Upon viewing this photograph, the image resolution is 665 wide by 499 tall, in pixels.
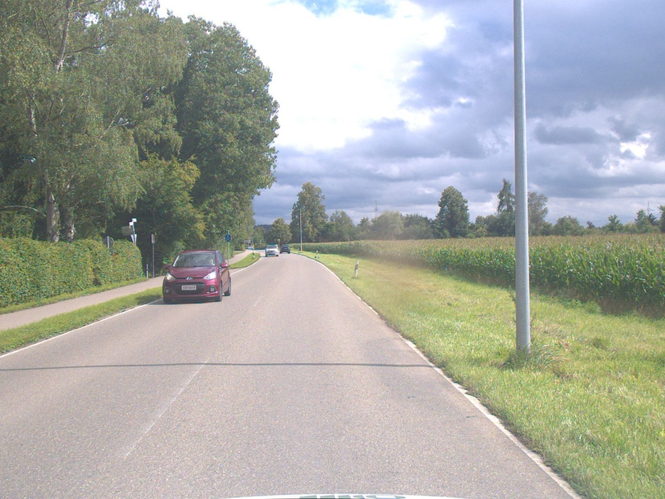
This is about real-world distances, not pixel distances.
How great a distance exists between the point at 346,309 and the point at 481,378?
9.06m

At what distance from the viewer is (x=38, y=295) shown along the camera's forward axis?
25.5 metres

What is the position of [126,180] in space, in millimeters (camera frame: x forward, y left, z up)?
(33272, 10301, 3290)

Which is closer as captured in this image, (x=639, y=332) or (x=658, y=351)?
(x=658, y=351)

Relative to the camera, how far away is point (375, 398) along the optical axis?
6.79 meters

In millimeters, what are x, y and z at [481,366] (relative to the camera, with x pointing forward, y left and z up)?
(8656, -1904, -1422)

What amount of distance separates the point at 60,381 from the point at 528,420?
530 cm

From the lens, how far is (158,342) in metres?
10.9

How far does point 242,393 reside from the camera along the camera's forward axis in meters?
7.04

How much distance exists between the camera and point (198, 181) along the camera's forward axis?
5666cm

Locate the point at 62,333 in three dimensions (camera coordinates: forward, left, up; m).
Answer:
(12.76, 5.18, -1.54)

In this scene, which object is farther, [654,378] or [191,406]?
[654,378]

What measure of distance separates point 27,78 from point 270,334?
13.2 metres

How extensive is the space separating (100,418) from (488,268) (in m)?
28.6

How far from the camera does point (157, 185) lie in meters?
46.9

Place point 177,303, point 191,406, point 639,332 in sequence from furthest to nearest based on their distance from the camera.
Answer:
1. point 177,303
2. point 639,332
3. point 191,406

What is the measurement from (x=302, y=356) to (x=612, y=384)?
158 inches

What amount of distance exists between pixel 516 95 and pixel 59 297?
2311cm

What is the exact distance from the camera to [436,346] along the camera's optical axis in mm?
10088

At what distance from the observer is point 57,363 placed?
9181mm

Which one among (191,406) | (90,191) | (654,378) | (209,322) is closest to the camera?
(191,406)

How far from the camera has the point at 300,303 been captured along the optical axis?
1849cm

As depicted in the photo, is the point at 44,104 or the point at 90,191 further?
the point at 90,191
